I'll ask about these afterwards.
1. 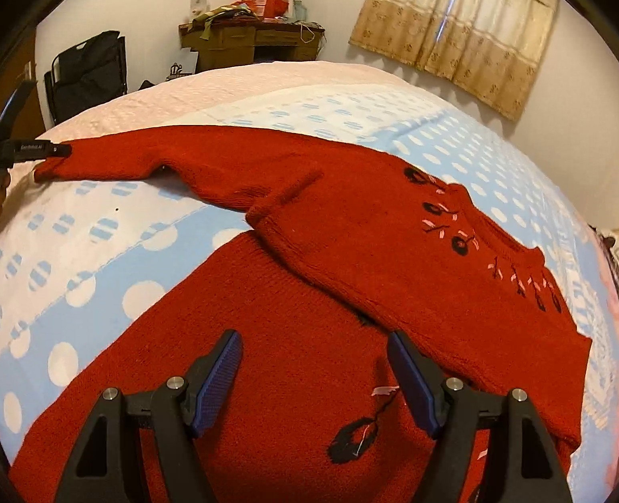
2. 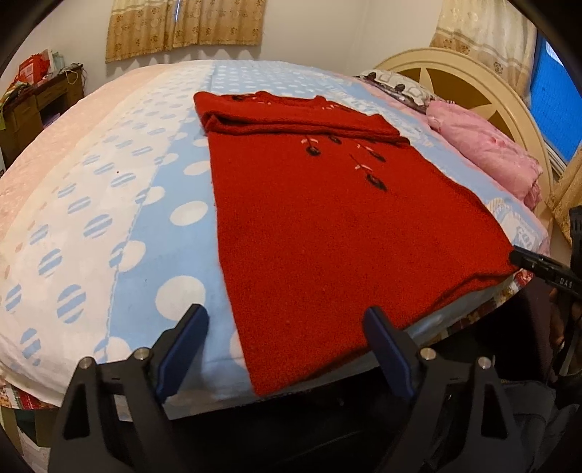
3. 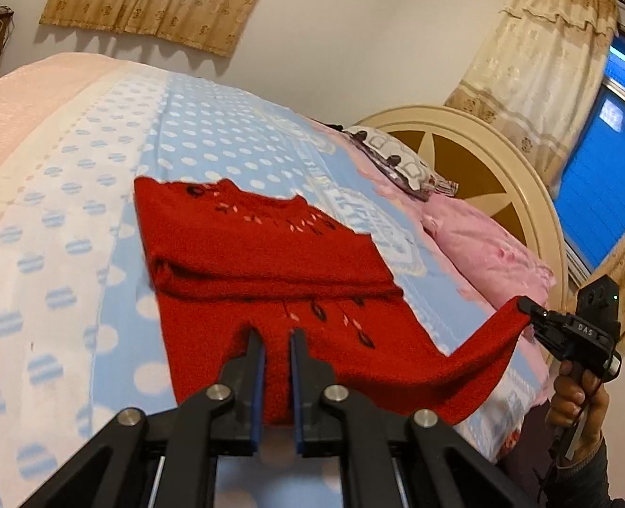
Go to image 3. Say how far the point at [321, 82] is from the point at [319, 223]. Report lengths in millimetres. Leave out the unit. 2130
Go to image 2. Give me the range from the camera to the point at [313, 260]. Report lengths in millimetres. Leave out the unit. 138
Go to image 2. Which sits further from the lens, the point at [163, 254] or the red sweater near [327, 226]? red sweater near [327, 226]
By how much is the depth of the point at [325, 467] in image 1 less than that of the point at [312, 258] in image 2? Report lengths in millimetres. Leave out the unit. 61
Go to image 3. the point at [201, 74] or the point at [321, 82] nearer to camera point at [201, 74]
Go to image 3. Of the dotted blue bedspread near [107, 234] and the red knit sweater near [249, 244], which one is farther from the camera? red knit sweater
